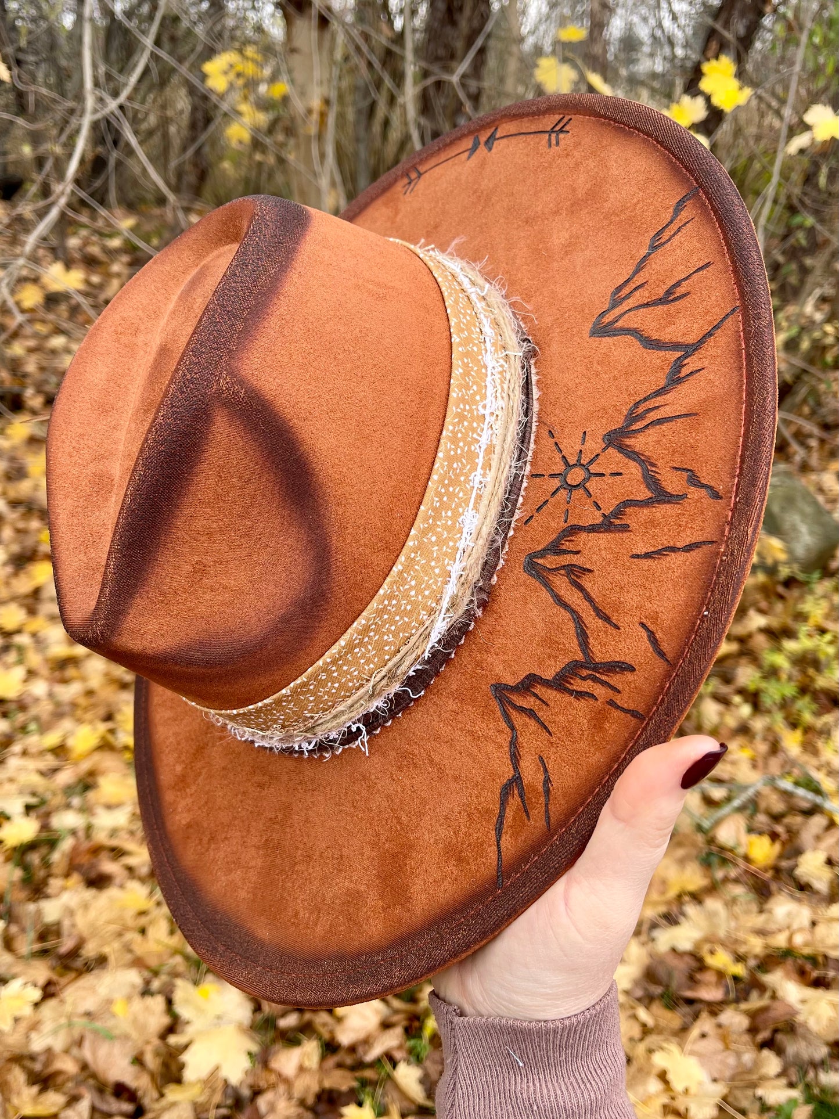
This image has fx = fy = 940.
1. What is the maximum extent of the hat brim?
That's around 13.7 inches.
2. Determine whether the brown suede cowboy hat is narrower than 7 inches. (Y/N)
N
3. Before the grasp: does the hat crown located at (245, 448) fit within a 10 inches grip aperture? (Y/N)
Y
